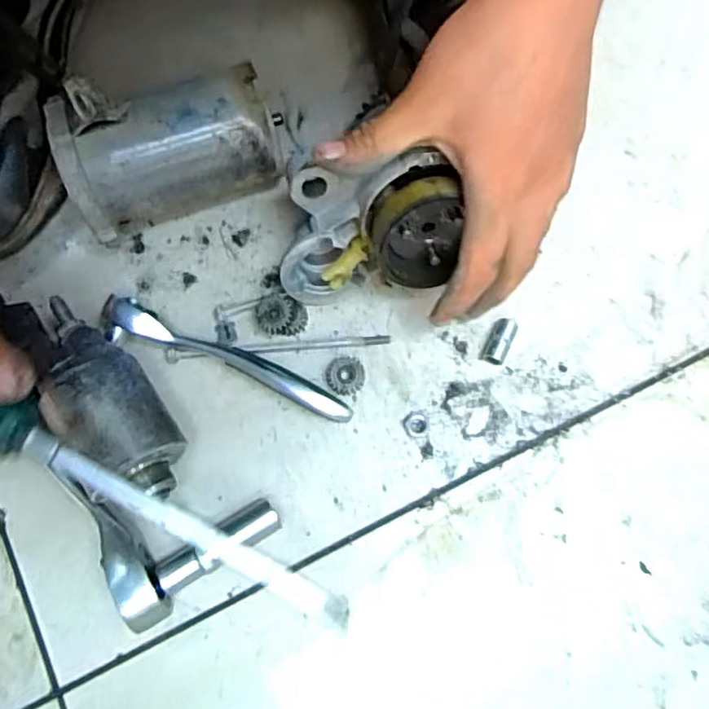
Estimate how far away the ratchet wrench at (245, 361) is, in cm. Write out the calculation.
Opposite edges: (102, 315), (347, 405)
True size parallel to the image plane ≈ 14.4 cm
Apparent size = sqrt((347 - 102)^2 + (405 - 315)^2) = 261 px
Focal length ≈ 630 px
Depth = focal length * true size / apparent size = 630 * 14.4 / 261 = 34.8 cm
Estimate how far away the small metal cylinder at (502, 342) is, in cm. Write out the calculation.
Opposite edges: (509, 318), (490, 363)
True size parallel to the image plane ≈ 2.8 cm
Apparent size = sqrt((509 - 490)^2 + (363 - 318)^2) = 49 px
Depth = focal length * true size / apparent size = 630 * 2.8 / 49 = 36.0 cm
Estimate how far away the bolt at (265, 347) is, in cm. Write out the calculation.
Opposite edges: (165, 354), (391, 341)
True size parallel to the image plane ≈ 12.9 cm
Apparent size = sqrt((391 - 165)^2 + (354 - 341)^2) = 226 px
Depth = focal length * true size / apparent size = 630 * 12.9 / 226 = 36.0 cm
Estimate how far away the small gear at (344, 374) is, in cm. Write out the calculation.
Opposite edges: (324, 376), (365, 377)
True size parallel to the image plane ≈ 2.3 cm
Apparent size = sqrt((365 - 324)^2 + (377 - 376)^2) = 41 px
Depth = focal length * true size / apparent size = 630 * 2.3 / 41 = 35.3 cm
